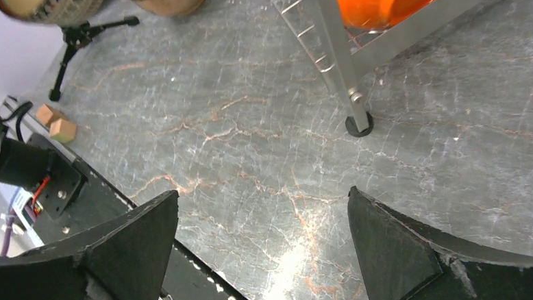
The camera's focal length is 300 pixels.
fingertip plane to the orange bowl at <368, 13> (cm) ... 11.7
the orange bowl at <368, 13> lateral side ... right
